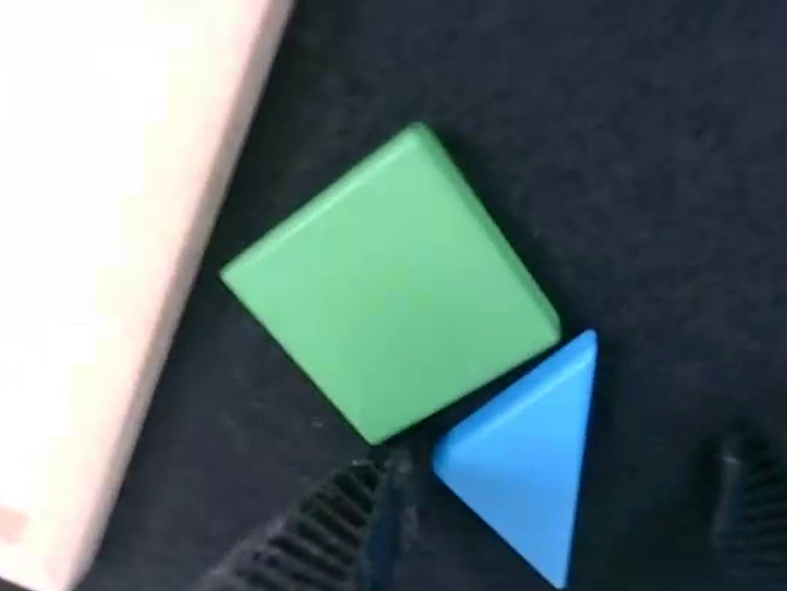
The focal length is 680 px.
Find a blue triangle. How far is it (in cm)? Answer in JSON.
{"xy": [526, 455], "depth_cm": 12.2}
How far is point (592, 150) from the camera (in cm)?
10.4
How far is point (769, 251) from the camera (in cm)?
10.8
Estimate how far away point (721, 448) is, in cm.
11.9
